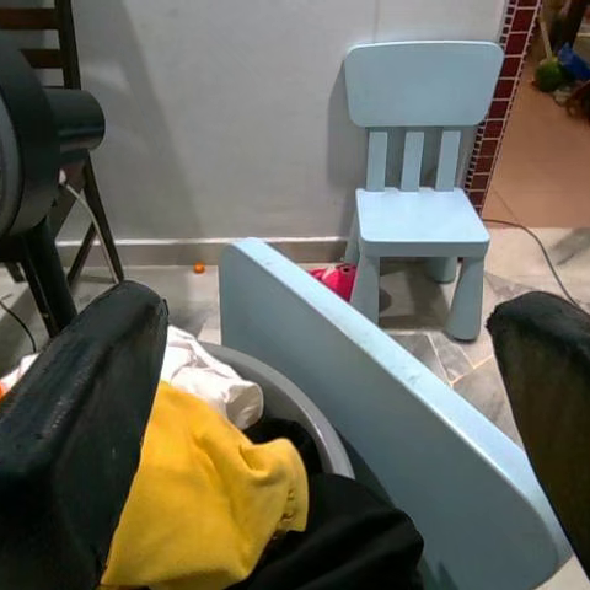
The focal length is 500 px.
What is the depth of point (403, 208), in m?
1.26
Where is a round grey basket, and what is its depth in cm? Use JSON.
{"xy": [305, 419], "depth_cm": 40.0}
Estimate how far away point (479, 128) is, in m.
1.29
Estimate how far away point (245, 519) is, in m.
0.26
